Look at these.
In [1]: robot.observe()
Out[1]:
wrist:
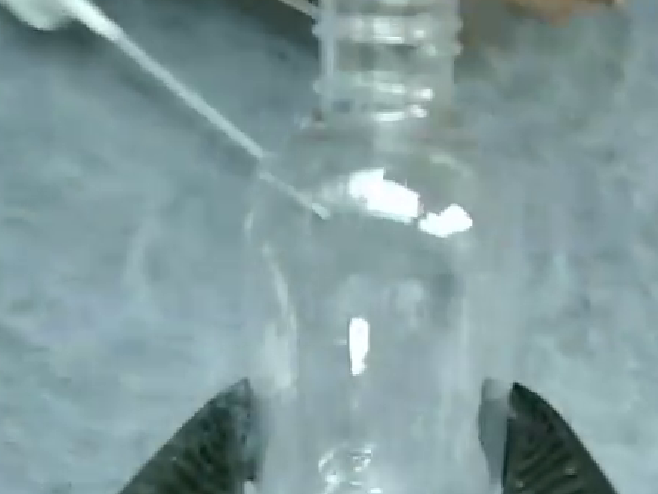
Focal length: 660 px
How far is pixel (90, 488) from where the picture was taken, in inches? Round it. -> Approx. 9 inches.
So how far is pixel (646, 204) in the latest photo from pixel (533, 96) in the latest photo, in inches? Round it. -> Approx. 2 inches.
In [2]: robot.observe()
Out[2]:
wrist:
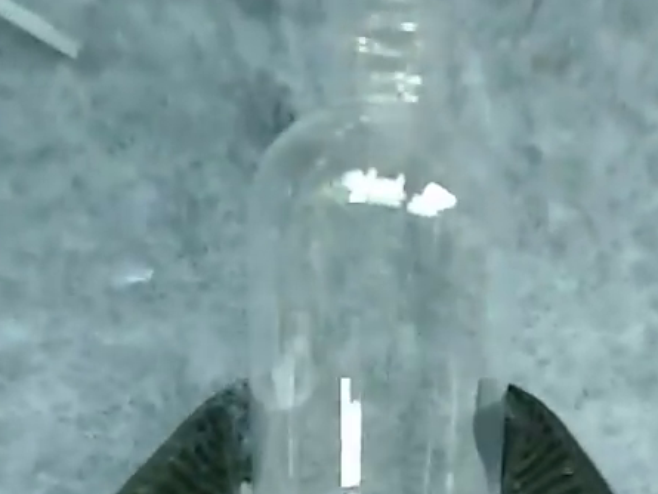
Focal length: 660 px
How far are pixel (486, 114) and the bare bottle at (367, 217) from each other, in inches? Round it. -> Approx. 1 inch.
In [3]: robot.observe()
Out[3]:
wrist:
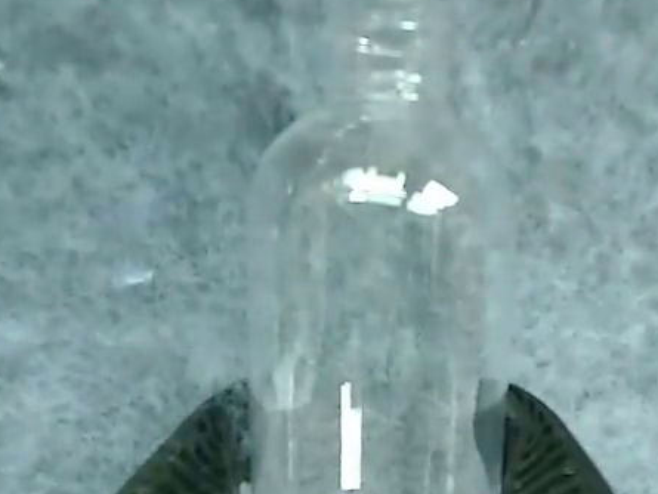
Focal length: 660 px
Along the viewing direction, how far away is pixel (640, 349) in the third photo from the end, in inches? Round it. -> Approx. 8 inches.
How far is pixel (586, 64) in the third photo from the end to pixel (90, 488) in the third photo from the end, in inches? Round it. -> Approx. 8 inches.
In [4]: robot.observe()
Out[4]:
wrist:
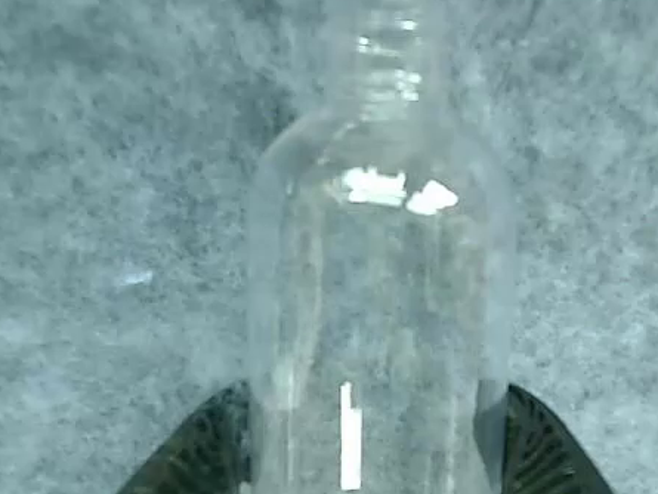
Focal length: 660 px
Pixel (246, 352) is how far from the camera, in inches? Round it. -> Approx. 5 inches.
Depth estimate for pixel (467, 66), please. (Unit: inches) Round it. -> Approx. 5 inches.
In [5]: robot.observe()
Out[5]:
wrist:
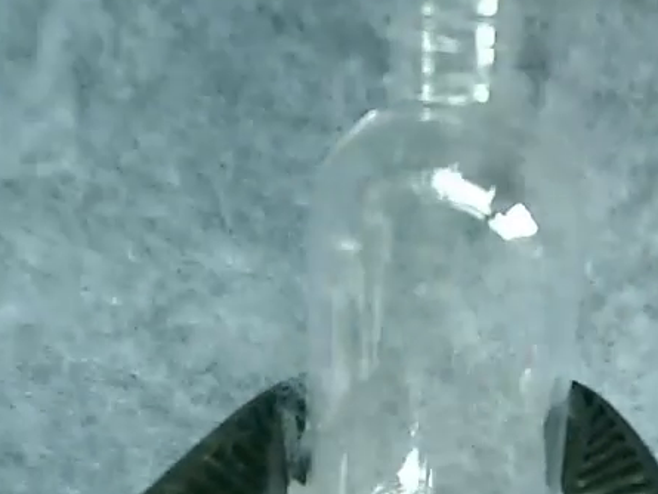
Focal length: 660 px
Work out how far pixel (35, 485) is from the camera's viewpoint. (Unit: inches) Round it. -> Approx. 7 inches.
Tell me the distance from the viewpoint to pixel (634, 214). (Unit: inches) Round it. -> Approx. 5 inches.
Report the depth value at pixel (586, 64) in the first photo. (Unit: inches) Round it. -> Approx. 7 inches.
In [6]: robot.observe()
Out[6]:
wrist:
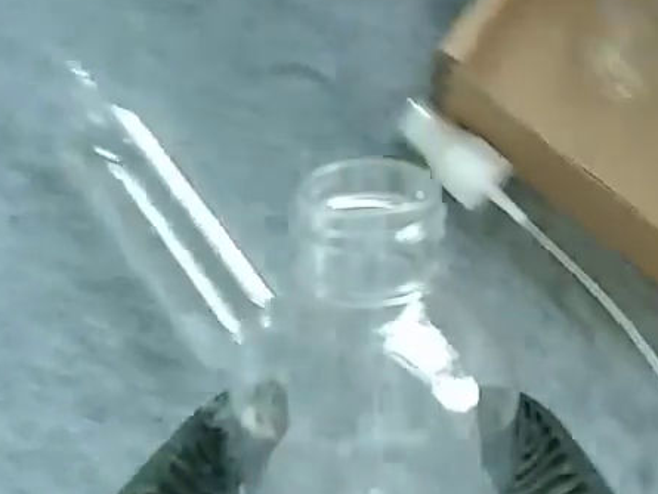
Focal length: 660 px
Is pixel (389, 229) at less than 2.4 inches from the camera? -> No.
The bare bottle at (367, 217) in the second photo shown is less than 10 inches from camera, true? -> Yes.
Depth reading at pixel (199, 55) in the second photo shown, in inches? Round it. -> Approx. 5 inches.
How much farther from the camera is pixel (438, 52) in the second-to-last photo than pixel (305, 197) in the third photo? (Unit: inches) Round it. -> 1 inch.
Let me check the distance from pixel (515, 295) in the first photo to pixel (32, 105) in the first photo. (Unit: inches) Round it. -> Approx. 6 inches.
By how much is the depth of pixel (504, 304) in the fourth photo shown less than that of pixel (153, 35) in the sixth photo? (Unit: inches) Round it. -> 6 inches.
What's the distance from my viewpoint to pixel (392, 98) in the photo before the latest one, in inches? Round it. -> Approx. 5 inches.
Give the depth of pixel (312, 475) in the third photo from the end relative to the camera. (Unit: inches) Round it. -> Approx. 5 inches.
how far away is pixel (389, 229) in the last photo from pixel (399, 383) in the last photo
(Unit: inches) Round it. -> Approx. 1 inch.
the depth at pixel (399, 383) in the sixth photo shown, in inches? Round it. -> Approx. 5 inches.
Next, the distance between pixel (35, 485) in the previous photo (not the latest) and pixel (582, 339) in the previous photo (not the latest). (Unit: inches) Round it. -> Approx. 5 inches.
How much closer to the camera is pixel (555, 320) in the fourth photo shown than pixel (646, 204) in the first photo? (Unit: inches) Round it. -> 3 inches.
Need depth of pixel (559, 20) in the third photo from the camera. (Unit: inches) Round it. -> Approx. 4 inches.
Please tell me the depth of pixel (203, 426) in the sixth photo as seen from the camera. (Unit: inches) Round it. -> Approx. 4 inches.
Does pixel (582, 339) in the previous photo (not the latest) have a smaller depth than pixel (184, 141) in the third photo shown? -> No.
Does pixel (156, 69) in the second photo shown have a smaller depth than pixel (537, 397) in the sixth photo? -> Yes.
